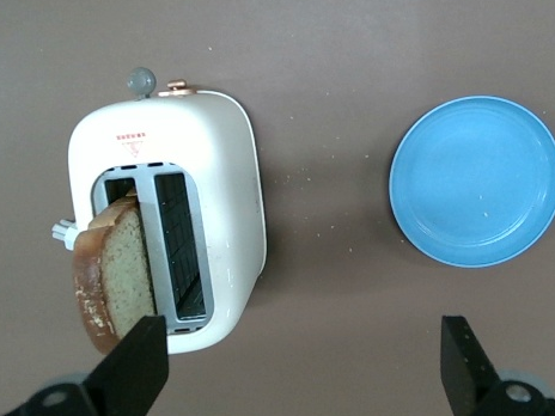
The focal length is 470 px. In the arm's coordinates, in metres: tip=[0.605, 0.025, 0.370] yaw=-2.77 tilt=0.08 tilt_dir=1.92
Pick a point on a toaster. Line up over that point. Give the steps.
Toaster: pixel (178, 145)
Where the gripper would land: (327, 147)
Error right in the image ~ -0.115 m
Error up in the image ~ 0.032 m
Image right, in the arm's axes = (cos(yaw), sin(yaw)) = (cos(-2.77), sin(-2.77)) = (-0.932, -0.363)
Image up, in the arm's axes = (-sin(yaw), cos(yaw)) = (0.363, -0.932)
Move = error right * image right + error up * image up = -0.115 * (-0.932, -0.363) + 0.032 * (0.363, -0.932) = (0.119, 0.012) m
Target = tip + move = (0.605, 0.025) + (0.119, 0.012) = (0.724, 0.037) m
Length of the move = sqrt(0.119**2 + 0.012**2) = 0.120 m
Lined up before the move (within 0.02 m)? 0.120 >= 0.02, so no
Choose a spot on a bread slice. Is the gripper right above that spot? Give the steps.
Bread slice: pixel (111, 273)
Where the gripper would land: (327, 147)
Error right in the image ~ -0.153 m
Error up in the image ~ -0.053 m
Image right, in the arm's axes = (cos(yaw), sin(yaw)) = (cos(-2.77), sin(-2.77)) = (-0.932, -0.363)
Image up, in the arm's axes = (-sin(yaw), cos(yaw)) = (0.363, -0.932)
Move = error right * image right + error up * image up = -0.153 * (-0.932, -0.363) + (-0.053) * (0.363, -0.932) = (0.123, 0.105) m
Target = tip + move = (0.605, 0.025) + (0.123, 0.105) = (0.728, 0.130) m
Length of the move = sqrt(0.123**2 + 0.105**2) = 0.162 m
Lined up (within 0.02 m)? 0.162 >= 0.02, so no
